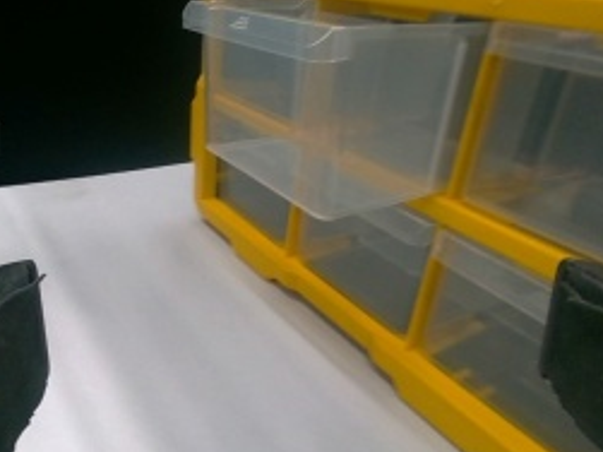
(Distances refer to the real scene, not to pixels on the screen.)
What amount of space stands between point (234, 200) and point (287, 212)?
7.9 cm

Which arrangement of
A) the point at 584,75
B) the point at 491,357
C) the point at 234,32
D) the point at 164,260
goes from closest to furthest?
the point at 584,75, the point at 234,32, the point at 491,357, the point at 164,260

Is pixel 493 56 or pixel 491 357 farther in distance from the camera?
pixel 491 357

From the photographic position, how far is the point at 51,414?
258 millimetres

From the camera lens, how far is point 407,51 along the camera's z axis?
0.223 meters

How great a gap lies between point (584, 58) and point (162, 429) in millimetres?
251

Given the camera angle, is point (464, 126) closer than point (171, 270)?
Yes

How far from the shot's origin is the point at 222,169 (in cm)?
45.8

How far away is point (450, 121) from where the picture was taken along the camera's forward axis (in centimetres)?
25.2

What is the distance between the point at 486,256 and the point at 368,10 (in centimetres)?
14.5

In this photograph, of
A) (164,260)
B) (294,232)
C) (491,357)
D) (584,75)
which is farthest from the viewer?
(164,260)

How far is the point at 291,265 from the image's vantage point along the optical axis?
0.385 m

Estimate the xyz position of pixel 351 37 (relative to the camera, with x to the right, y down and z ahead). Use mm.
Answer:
(18, -70, 199)

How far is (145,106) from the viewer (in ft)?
2.344

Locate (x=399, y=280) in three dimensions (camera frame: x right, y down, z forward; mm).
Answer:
(56, 32, 311)

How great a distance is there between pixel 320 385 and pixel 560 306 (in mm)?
235

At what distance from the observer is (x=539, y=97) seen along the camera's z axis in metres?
0.230

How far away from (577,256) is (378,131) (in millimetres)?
97

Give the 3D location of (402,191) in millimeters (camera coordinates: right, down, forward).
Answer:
(48, -17, 258)

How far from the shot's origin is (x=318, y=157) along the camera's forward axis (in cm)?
22.8

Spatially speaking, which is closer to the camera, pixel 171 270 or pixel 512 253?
pixel 512 253

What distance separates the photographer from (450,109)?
0.814 ft

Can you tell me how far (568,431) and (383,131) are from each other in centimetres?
15.9
